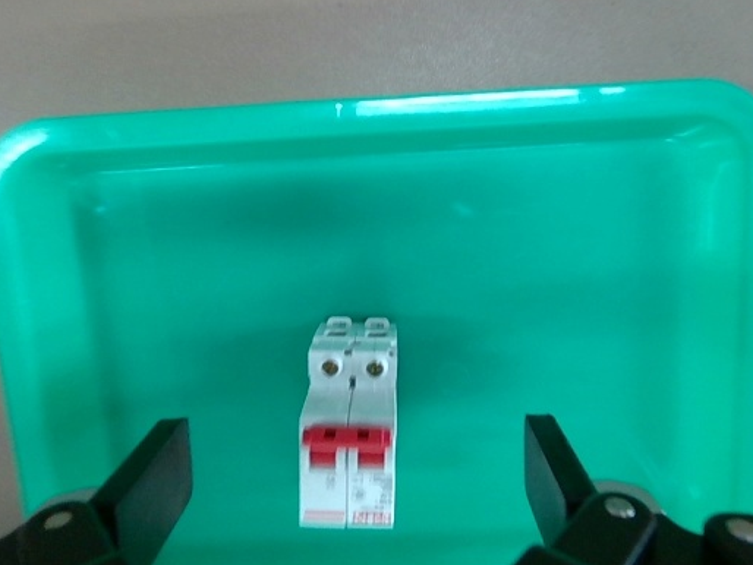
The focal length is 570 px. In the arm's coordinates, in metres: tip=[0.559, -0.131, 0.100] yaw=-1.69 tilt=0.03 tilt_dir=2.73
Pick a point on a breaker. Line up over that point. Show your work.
Breaker: pixel (350, 441)
Going straight down, the gripper lands at: (367, 348)
Error right in the picture ≈ -0.005 m
Error up in the picture ≈ -0.024 m
Picture right, in the arm's axes = (cos(yaw), sin(yaw)) = (cos(-1.69), sin(-1.69)) = (-0.119, -0.993)
Picture up, in the arm's axes = (-sin(yaw), cos(yaw)) = (0.993, -0.119)
Move = error right × picture right + error up × picture up = -0.005 × (-0.119, -0.993) + (-0.024) × (0.993, -0.119) = (-0.023, 0.008) m
New position = tip + move = (0.559, -0.131) + (-0.023, 0.008) = (0.536, -0.123) m
Distance to move = √((-0.023)² + 0.008²) = 0.024 m
Already lined up (within 0.02 m)? 0.024 ≥ 0.02, so no
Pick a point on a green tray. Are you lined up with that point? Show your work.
Green tray: pixel (582, 248)
Going straight down, the gripper lands at: (367, 348)
Error right in the picture ≈ 0.097 m
Error up in the picture ≈ 0.032 m
Picture right, in the arm's axes = (cos(yaw), sin(yaw)) = (cos(-1.69), sin(-1.69)) = (-0.119, -0.993)
Picture up, in the arm's axes = (-sin(yaw), cos(yaw)) = (0.993, -0.119)
Move = error right × picture right + error up × picture up = 0.097 × (-0.119, -0.993) + 0.032 × (0.993, -0.119) = (0.020, -0.100) m
New position = tip + move = (0.559, -0.131) + (0.020, -0.100) = (0.579, -0.231) m
Distance to move = √(0.020² + (-0.100)²) = 0.102 m
Lined up (within 0.02 m)? 0.102 ≥ 0.02, so no
